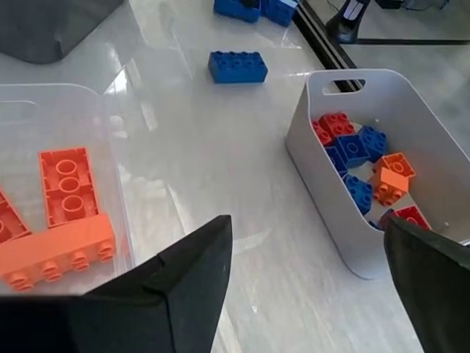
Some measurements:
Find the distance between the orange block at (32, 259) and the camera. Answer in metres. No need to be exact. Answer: Depth: 0.18 metres.
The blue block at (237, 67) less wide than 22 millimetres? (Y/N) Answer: N
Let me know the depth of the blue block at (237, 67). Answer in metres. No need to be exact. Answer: About 0.37 metres from the camera.
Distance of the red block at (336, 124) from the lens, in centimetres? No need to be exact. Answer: It's about 36 centimetres away.
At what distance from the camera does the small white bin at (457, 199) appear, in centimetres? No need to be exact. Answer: Looks like 32 centimetres.
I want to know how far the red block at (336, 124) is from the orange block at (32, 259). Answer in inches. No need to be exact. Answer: The distance is about 12 inches.
